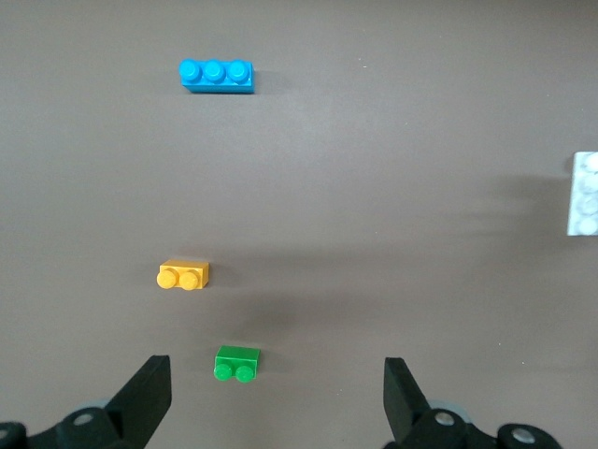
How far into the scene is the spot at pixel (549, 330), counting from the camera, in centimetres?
roughly 58.2 cm

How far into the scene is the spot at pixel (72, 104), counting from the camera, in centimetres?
roughly 52.0 cm

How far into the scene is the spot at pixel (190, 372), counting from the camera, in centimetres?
roughly 58.3 cm

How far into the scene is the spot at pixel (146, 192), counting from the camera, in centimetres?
roughly 54.0 cm

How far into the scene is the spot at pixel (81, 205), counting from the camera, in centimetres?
roughly 54.1 cm

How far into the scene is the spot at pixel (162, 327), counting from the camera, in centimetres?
roughly 57.1 cm

